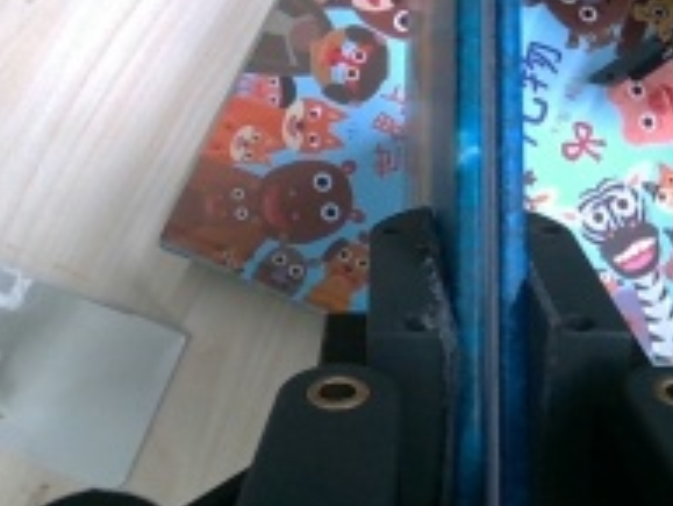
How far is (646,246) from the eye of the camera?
1.240 feet

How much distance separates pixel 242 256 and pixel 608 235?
0.185 m

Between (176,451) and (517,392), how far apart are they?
337 mm

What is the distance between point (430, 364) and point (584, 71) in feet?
1.165

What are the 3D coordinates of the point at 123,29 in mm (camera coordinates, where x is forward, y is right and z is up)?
(424, -117, 124)

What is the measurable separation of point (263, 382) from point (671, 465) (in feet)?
1.139

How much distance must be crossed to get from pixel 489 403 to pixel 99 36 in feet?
1.301

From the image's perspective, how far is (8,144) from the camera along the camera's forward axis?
41.3 cm

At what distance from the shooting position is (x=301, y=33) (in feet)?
1.289

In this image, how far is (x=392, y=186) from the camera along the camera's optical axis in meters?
0.380

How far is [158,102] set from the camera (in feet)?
1.374

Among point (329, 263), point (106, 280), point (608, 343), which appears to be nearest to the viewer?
point (608, 343)

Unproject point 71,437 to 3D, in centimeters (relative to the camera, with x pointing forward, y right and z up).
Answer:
(38.9, -13.0, -9.1)

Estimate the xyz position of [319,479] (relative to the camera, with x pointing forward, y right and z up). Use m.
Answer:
(0.062, -0.001, -0.018)

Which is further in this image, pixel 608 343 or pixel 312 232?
pixel 312 232

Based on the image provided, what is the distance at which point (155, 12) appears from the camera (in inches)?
16.79

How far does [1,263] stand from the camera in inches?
15.85

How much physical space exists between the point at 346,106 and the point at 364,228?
6.4 cm

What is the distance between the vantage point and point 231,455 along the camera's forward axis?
392 mm

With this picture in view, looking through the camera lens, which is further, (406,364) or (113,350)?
(113,350)

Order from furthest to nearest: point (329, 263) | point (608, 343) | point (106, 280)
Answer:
point (106, 280) > point (329, 263) > point (608, 343)

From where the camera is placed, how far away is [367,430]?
0.067 m
